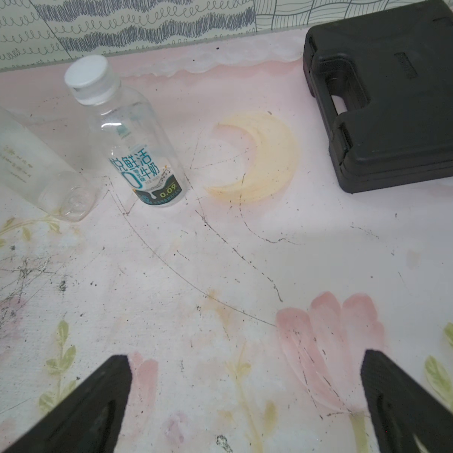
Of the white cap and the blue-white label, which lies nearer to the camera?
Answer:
the white cap
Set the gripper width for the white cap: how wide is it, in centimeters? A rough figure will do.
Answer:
about 4 cm
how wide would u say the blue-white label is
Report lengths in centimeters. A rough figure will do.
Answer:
about 5 cm
